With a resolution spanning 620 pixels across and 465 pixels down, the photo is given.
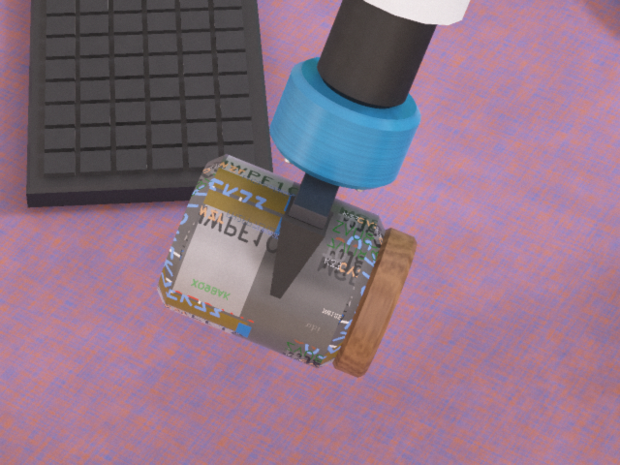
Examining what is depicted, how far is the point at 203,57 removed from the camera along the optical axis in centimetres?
119.5

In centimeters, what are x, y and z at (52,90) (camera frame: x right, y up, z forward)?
(-14.1, 7.8, 117.3)

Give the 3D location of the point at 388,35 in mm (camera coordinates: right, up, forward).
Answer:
(32, 80, 874)

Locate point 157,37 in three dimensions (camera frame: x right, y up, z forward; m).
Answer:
(-0.086, 0.110, 1.207)

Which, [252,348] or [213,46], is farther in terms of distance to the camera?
[213,46]

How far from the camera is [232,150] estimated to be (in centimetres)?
114.1

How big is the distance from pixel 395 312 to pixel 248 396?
3.64 inches

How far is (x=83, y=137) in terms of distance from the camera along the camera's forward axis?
1147 millimetres

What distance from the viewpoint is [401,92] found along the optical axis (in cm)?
89.3

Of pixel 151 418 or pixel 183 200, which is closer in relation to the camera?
pixel 151 418

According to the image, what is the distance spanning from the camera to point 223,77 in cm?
118.3

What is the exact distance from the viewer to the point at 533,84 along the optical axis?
120.8 centimetres

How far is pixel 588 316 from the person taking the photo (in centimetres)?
108.2

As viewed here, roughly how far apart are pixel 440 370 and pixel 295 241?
0.202 meters

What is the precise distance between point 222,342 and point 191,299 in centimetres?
14.5

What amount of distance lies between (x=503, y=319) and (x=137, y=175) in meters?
0.208

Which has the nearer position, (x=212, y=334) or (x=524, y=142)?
(x=212, y=334)

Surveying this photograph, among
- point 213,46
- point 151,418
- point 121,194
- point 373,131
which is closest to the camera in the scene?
point 373,131

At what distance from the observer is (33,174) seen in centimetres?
113.0

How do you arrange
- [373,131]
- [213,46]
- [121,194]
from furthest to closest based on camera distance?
1. [213,46]
2. [121,194]
3. [373,131]

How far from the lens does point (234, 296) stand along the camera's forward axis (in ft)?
3.006

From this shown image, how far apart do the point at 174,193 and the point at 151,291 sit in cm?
6.5

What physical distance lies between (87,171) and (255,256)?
0.788 ft
